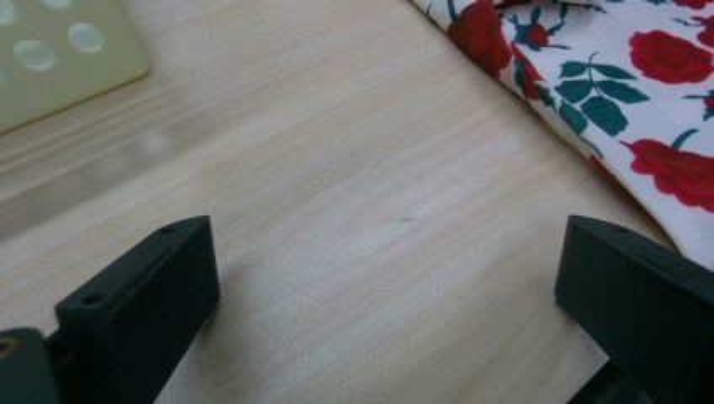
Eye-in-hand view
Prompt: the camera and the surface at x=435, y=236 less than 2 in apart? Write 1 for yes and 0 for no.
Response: 0

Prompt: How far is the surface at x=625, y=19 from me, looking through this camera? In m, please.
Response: Roughly 0.160 m

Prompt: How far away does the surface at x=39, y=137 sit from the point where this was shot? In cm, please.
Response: Roughly 12.4 cm

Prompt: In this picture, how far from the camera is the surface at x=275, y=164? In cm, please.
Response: Roughly 11.9 cm

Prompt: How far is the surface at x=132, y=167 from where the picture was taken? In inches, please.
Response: Roughly 4.6 in

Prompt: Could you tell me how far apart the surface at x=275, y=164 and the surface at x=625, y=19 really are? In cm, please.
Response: Roughly 16.6 cm

